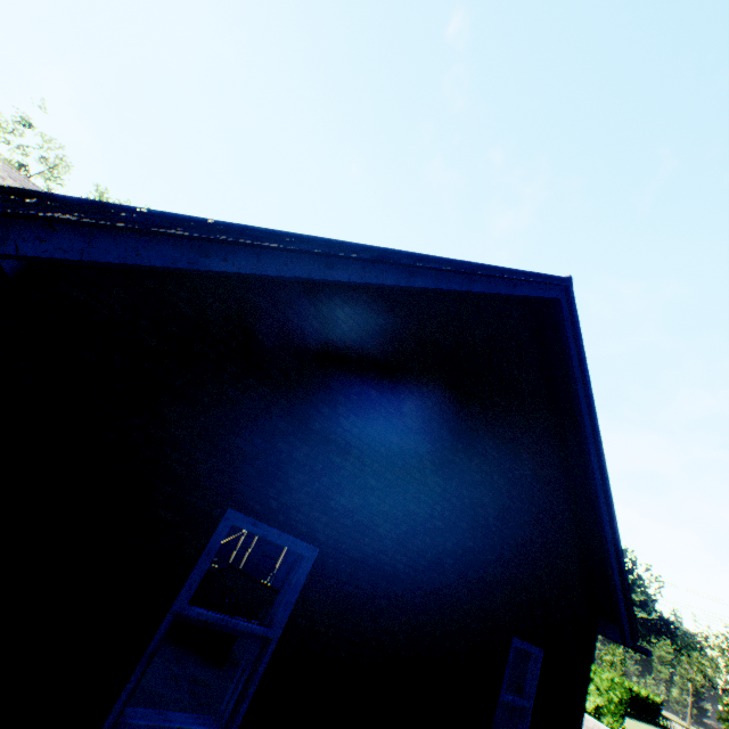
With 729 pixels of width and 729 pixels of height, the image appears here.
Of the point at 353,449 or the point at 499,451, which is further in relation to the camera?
the point at 499,451

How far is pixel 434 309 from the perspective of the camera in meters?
4.83

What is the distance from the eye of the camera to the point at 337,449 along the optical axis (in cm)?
375

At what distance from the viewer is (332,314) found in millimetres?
3814

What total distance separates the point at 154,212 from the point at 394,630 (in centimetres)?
460

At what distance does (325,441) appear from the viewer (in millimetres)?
3664

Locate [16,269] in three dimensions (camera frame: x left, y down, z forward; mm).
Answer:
(2202, -602, 2307)

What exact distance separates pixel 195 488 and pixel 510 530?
475 cm

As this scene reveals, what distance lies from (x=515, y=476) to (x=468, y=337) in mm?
2391

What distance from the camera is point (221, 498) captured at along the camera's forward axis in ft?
9.90

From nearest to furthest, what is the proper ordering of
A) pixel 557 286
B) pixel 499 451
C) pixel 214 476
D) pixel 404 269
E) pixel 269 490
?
pixel 214 476, pixel 269 490, pixel 404 269, pixel 499 451, pixel 557 286

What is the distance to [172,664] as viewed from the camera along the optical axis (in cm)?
565

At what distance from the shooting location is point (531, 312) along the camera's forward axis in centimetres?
642

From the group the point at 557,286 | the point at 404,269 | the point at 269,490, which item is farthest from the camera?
the point at 557,286

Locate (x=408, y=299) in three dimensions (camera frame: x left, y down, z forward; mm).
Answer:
(-546, -815, 4535)

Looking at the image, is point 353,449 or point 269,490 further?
point 353,449

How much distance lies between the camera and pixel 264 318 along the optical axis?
335 cm

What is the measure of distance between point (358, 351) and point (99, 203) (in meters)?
2.51

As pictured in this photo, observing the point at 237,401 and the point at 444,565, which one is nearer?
the point at 237,401

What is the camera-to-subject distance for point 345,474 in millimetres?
3789

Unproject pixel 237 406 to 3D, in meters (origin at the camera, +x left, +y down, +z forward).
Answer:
(1.10, 0.36, 3.15)

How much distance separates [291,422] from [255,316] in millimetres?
1035

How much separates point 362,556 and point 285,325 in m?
2.54
